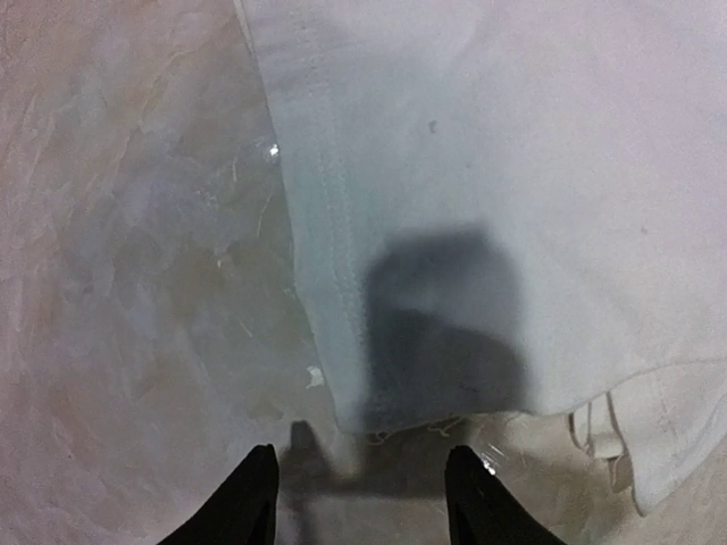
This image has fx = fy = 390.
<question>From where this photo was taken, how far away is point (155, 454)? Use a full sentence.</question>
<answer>From the lens, point (155, 454) is about 12.1 cm away.</answer>
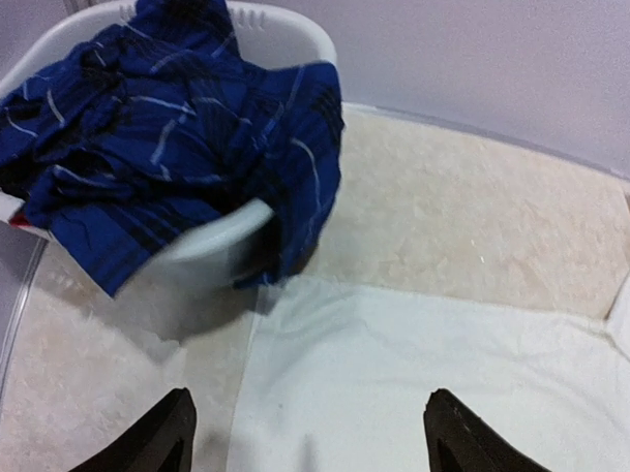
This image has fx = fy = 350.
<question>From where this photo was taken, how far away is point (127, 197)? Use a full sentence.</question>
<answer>From the lens, point (127, 197) is about 17.6 cm away.</answer>
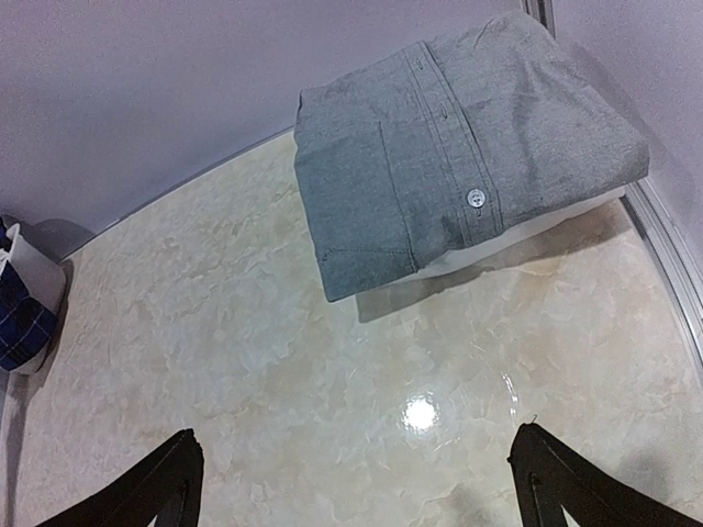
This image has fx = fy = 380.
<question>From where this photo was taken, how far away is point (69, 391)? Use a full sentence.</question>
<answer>From the lens, point (69, 391) is about 43.9 cm away.</answer>
